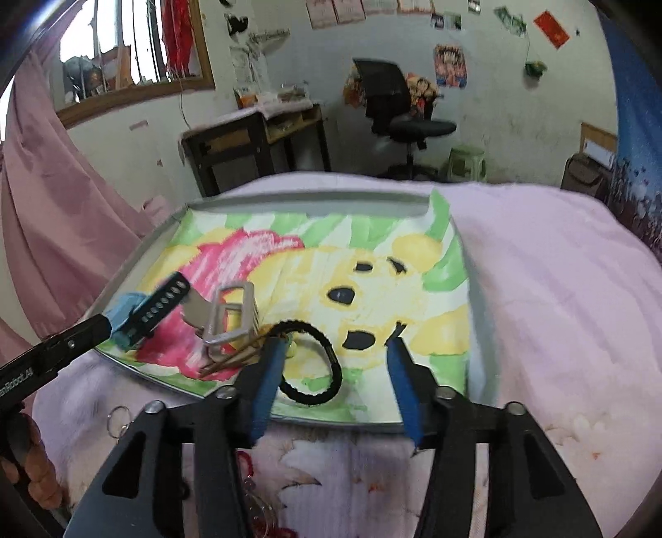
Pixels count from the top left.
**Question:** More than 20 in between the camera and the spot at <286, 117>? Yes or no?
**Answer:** yes

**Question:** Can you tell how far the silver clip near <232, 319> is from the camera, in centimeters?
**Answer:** 18.9 cm

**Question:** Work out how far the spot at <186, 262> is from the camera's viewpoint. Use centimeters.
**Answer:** 26.3 cm

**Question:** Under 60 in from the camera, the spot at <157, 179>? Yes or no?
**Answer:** yes

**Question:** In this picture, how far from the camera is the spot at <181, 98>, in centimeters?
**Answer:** 76.7 cm

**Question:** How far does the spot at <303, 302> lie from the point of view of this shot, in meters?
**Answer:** 0.205 m

